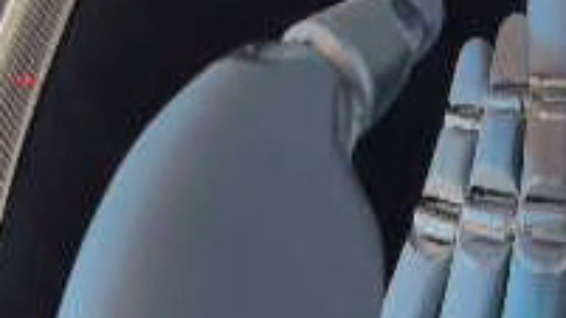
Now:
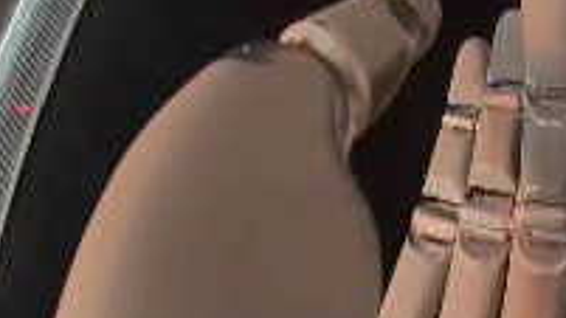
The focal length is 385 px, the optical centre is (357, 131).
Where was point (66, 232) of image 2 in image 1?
[69, 202]
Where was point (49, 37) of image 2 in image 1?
[50, 11]
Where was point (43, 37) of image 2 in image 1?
[45, 11]
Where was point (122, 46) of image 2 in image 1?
[124, 17]
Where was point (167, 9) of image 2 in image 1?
out of view
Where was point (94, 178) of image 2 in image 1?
[97, 148]
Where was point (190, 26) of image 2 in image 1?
out of view
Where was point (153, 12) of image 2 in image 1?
out of view
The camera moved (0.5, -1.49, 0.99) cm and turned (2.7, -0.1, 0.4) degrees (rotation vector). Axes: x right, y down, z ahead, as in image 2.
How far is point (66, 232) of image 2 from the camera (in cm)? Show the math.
Same point in image 1: (69, 202)
Lens distortion: too large to triangulate
Depth by eye ≈ 79.8 cm
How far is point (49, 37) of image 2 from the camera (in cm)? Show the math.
Same point in image 1: (50, 11)
Lens distortion: too large to triangulate
Depth by eye ≈ 98.8 cm
